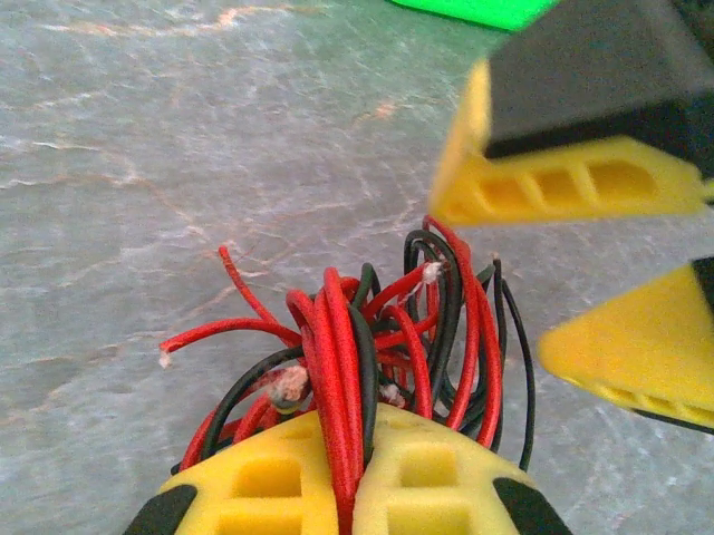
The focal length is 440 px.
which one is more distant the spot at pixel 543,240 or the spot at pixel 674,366 spot at pixel 543,240
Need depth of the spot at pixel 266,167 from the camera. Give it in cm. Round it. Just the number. 22
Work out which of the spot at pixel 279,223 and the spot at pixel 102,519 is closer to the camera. spot at pixel 102,519
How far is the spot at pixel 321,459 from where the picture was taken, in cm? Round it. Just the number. 7
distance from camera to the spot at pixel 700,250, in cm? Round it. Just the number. 32
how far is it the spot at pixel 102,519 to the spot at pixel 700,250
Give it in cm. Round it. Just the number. 39
